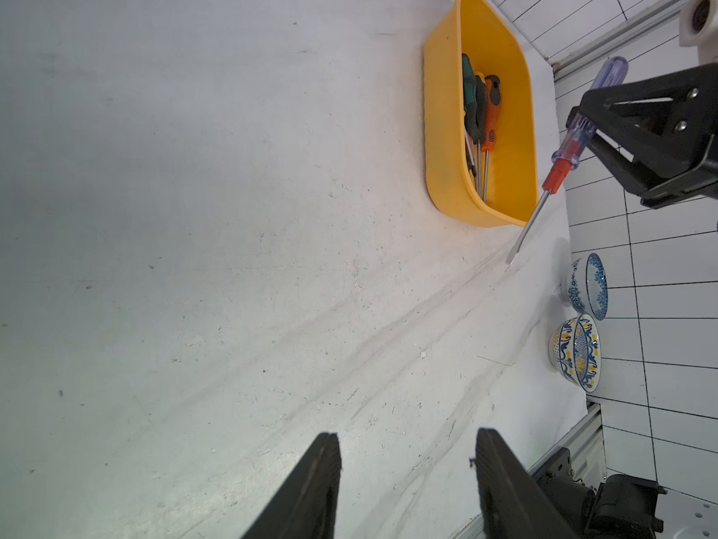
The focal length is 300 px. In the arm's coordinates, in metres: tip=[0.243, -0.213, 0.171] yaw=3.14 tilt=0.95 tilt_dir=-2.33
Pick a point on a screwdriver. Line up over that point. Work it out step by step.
Screwdriver: at (565, 156)
Going straight down, the gripper lands at: (240, 377)
Offset right in the picture ≈ 0.149 m
Offset up in the picture ≈ 0.139 m
Picture right, in the arm's axes = (cos(yaw), sin(yaw)) = (cos(3.14), sin(3.14)) = (-1.000, 0.002)
Picture up, in the arm's axes = (-sin(yaw), cos(yaw)) = (-0.002, -1.000)
Move = offset right × picture right + offset up × picture up = 0.149 × (-1.000, 0.002) + 0.139 × (-0.002, -1.000) = (-0.149, -0.139) m
New position = tip + move = (0.243, -0.213) + (-0.149, -0.139) = (0.094, -0.352) m
Length of the move = √((-0.149)² + (-0.139)²) = 0.204 m
Lined up before the move (within 0.02 m)? 0.204 ≥ 0.02, so no
